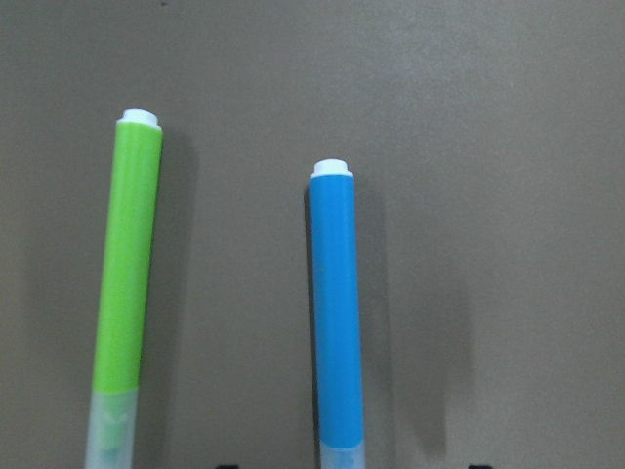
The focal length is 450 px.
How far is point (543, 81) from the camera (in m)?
0.162
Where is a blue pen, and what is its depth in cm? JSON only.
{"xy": [330, 188], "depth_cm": 14.0}
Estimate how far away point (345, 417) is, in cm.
14.2
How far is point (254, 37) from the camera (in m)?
0.164
